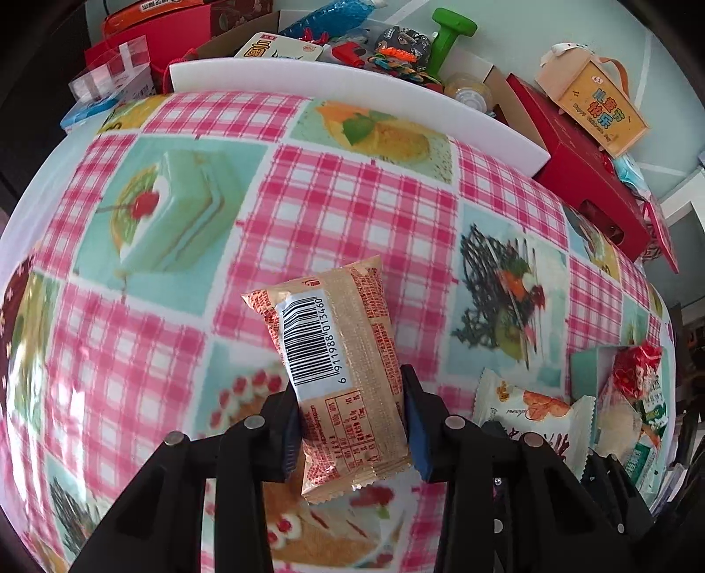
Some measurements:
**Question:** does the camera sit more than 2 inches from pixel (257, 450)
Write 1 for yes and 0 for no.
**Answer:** 1

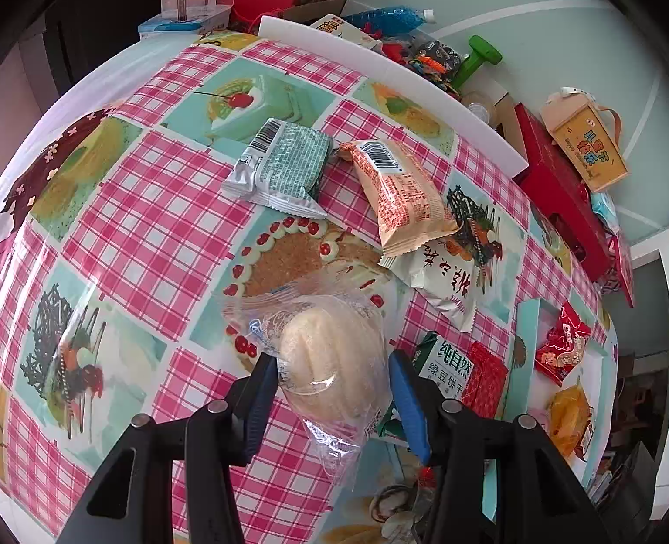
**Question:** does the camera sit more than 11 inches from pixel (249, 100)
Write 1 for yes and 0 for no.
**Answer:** 0

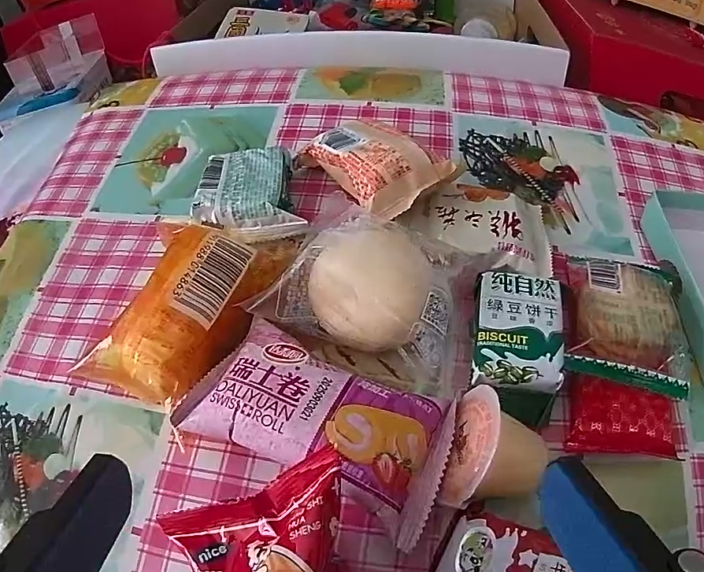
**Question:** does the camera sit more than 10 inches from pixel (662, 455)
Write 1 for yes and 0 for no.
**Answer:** 0

